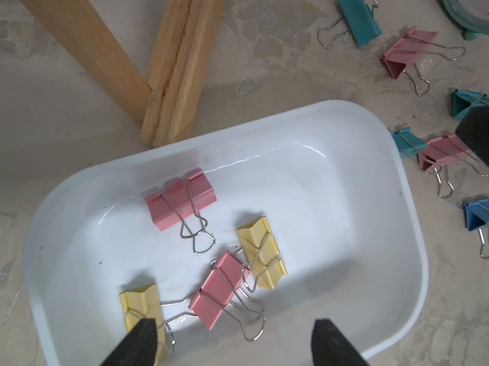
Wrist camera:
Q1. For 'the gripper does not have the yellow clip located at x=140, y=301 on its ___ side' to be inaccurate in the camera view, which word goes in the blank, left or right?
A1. left

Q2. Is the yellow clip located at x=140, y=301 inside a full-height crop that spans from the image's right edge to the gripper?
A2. no

